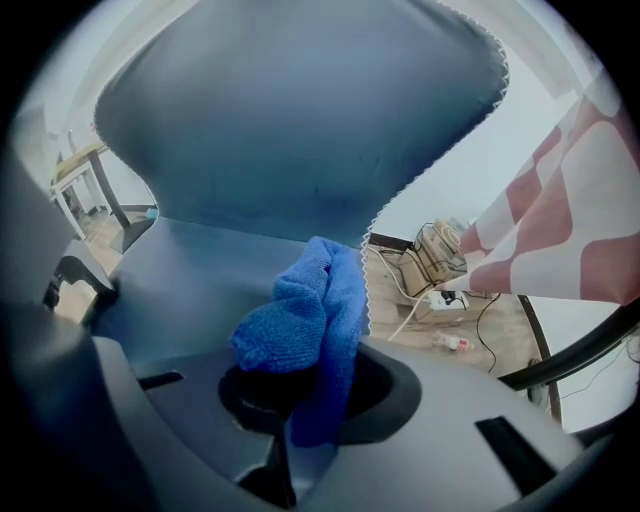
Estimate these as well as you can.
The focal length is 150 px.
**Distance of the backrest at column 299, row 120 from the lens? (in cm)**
around 10.3 centimetres

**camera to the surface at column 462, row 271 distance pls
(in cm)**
around 53.3 centimetres

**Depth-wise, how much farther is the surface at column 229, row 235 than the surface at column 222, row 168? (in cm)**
around 4.9 centimetres

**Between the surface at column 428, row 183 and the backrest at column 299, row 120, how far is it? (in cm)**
around 77.8 centimetres

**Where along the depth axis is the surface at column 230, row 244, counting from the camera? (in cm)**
around 17.8 centimetres

